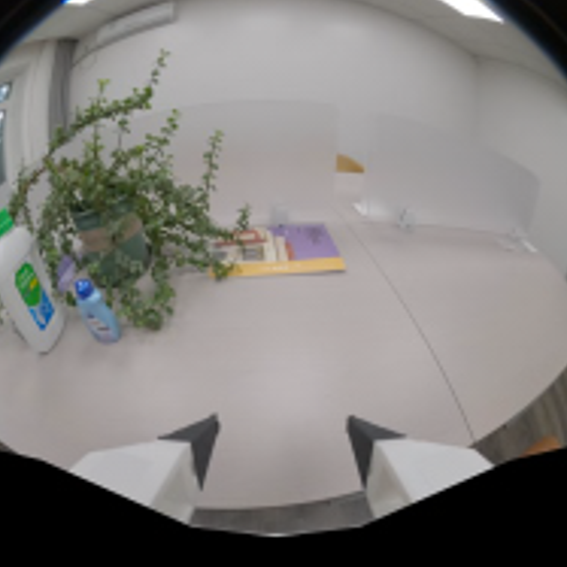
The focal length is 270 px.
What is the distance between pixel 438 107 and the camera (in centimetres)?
140.8

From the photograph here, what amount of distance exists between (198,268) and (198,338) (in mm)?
150

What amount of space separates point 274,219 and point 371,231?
247 millimetres

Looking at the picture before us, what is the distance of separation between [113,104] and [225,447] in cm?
61.9

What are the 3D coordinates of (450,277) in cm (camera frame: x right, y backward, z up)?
(36.8, -50.2, 1.9)

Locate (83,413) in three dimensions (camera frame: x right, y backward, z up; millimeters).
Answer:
(-265, -241, -169)

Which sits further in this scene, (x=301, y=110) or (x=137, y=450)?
(x=301, y=110)

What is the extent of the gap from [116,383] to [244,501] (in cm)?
22.7

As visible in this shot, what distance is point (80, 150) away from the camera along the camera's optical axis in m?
0.45

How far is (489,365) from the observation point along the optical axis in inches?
12.39

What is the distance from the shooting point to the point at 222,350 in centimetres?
34.8

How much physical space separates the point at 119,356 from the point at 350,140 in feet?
5.93

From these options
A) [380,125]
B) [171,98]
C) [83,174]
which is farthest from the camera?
[171,98]

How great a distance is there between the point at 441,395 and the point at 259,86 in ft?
5.64

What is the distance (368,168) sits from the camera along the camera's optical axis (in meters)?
0.61

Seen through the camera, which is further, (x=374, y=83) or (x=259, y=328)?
(x=374, y=83)

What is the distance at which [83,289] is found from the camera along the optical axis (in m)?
0.28

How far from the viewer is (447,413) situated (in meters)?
0.26

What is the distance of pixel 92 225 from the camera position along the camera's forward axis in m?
0.36

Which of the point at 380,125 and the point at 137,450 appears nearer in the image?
the point at 137,450

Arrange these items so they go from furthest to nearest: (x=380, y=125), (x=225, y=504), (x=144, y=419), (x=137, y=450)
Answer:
(x=380, y=125) > (x=144, y=419) > (x=225, y=504) > (x=137, y=450)

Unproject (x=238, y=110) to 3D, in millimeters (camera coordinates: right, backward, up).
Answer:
(-93, -472, 373)

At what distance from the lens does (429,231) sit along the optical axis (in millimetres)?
679
